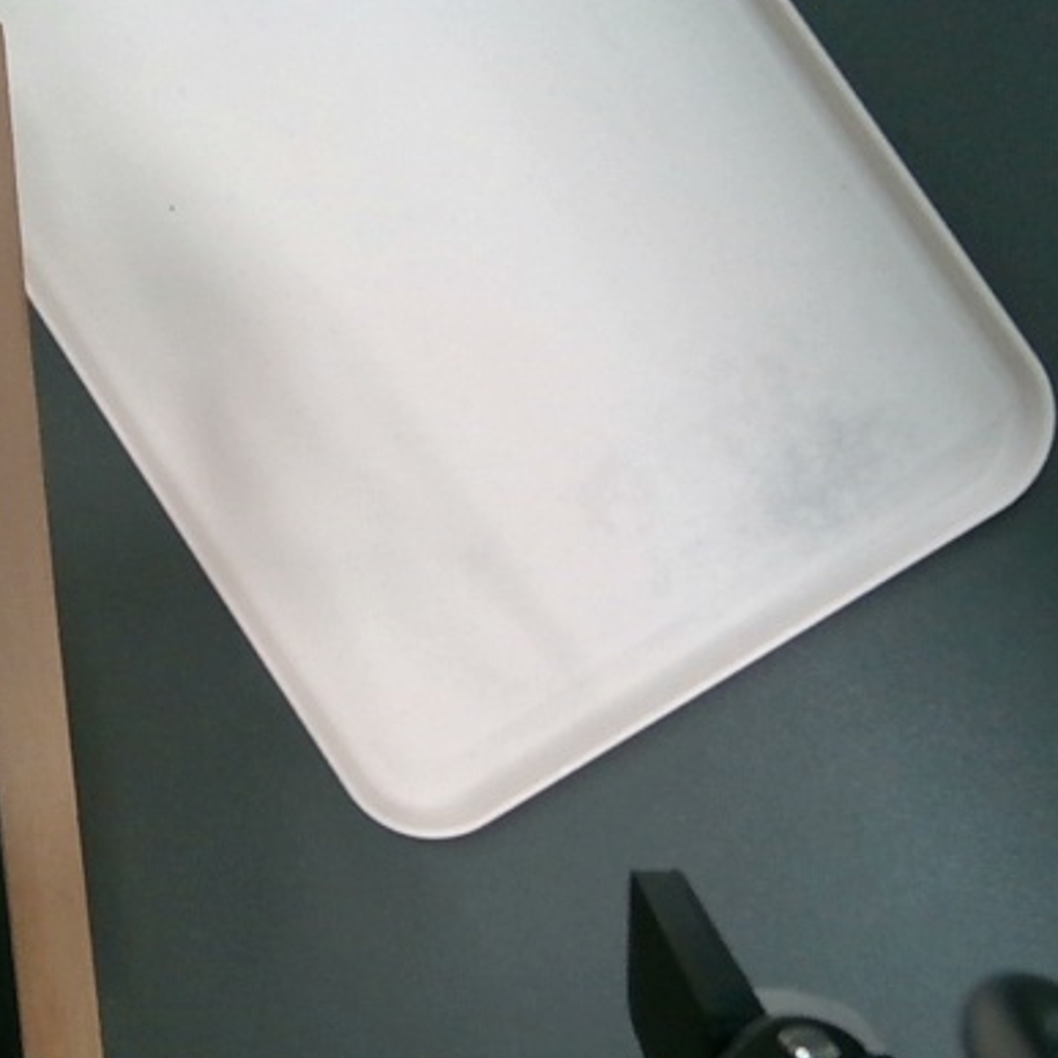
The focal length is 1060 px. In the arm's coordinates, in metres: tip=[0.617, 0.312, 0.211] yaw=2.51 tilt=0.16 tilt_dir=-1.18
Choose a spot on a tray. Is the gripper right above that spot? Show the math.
Tray: pixel (526, 337)
Going straight down, the gripper lands at: (437, 650)
Offset right in the picture ≈ 0.032 m
Offset up in the picture ≈ 0.108 m
Picture right, in the arm's axes = (cos(yaw), sin(yaw)) = (cos(2.51), sin(2.51)) = (-0.807, 0.590)
Picture up, in the arm's axes = (-sin(yaw), cos(yaw)) = (-0.590, -0.807)
Move = offset right × picture right + offset up × picture up = 0.032 × (-0.807, 0.590) + 0.108 × (-0.590, -0.807) = (-0.090, -0.068) m
Goal = tip + move = (0.617, 0.312) + (-0.090, -0.068) = (0.527, 0.244) m
Length of the move = √((-0.090)² + (-0.068)²) = 0.113 m
Lined up (within 0.02 m)? 0.113 ≥ 0.02, so no
